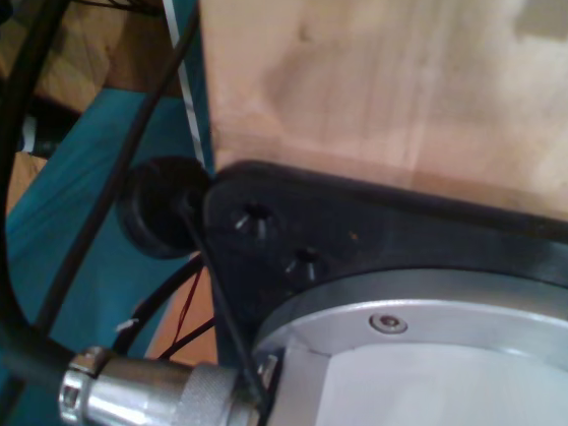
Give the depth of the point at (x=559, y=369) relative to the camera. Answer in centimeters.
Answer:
13.2
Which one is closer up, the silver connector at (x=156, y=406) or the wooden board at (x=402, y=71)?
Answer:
wooden board
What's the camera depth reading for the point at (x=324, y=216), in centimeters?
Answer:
13.1
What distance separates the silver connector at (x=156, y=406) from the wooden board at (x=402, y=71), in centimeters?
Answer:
9.7
